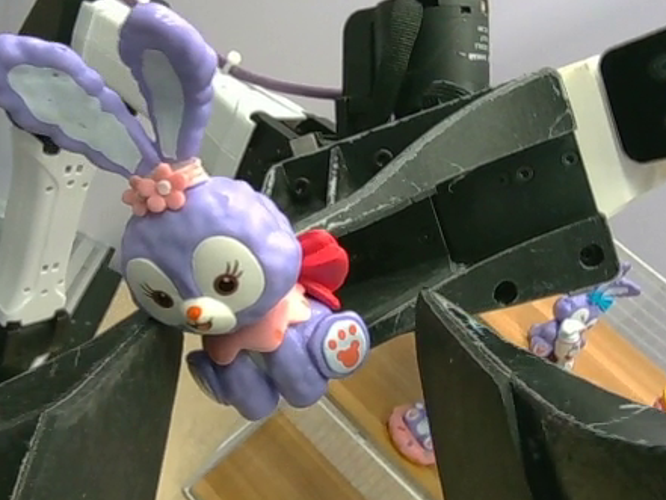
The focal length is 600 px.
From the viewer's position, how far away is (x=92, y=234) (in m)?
0.893

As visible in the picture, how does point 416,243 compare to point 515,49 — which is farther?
point 515,49

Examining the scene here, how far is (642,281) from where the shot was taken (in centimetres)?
59.6

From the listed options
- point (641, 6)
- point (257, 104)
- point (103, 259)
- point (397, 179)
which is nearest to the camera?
point (397, 179)

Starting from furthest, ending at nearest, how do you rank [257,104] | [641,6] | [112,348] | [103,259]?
[103,259] > [641,6] > [257,104] > [112,348]

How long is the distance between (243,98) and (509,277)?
0.209m

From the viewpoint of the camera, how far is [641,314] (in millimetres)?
605

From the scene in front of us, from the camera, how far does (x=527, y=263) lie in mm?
187

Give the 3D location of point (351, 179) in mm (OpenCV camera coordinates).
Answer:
(6, -24, 201)

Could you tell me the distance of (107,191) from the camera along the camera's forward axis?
0.845 metres

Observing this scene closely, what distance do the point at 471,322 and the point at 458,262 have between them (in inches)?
3.06

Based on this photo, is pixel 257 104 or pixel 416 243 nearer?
pixel 416 243

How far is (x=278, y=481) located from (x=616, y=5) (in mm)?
696

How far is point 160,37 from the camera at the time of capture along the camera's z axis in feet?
0.289

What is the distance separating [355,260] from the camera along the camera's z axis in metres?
0.207

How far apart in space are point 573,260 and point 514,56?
596 mm

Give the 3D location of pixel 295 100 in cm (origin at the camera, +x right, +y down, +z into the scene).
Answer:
(-4.8, -18.8, 74.3)

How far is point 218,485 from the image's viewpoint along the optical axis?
2.300 ft

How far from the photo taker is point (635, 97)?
0.649 ft

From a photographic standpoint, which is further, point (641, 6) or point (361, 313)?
point (641, 6)

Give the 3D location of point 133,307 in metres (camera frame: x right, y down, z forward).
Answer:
(-0.288, 0.083, 0.846)

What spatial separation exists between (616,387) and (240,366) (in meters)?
0.467

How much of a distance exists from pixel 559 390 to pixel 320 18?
673 millimetres
